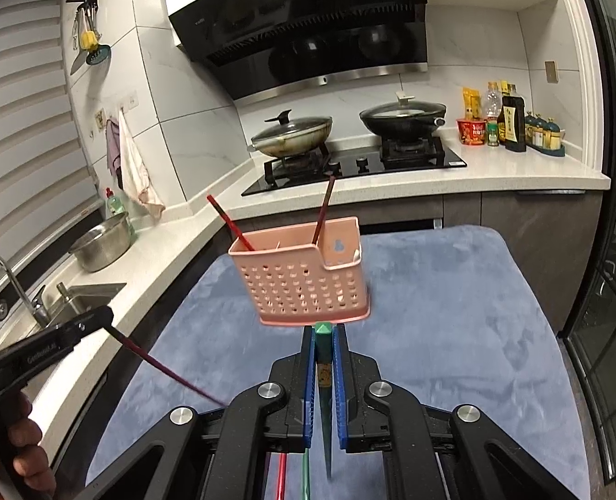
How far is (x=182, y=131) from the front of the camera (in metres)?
0.902

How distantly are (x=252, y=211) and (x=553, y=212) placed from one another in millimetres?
970

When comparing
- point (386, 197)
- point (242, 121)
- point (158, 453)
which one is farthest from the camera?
point (242, 121)

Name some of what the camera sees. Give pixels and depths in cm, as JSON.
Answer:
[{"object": "green chopstick", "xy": [323, 369], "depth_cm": 11.3}, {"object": "blue cloth", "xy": [451, 323], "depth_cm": 36.5}, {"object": "perforated pink plastic utensil basket", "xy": [306, 285], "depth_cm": 40.0}]

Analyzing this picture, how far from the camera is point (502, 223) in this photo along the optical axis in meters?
0.714

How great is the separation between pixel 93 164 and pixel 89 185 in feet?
0.300

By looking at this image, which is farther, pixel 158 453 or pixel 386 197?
pixel 386 197

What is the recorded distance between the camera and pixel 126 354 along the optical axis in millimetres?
485

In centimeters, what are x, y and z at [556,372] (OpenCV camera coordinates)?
(31.6, 15.3, 23.1)

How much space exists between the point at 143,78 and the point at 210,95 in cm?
39.3

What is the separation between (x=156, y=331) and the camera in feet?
1.922

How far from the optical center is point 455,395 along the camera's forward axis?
27.1 centimetres

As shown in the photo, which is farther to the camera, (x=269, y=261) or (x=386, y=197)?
(x=386, y=197)

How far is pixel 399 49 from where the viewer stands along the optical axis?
882 mm

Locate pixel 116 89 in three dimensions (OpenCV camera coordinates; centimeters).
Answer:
(-70.4, -59.0, 73.0)

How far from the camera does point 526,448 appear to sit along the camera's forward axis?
6.94 inches

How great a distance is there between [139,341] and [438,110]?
1.094 meters

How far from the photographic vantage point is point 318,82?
1.079 metres
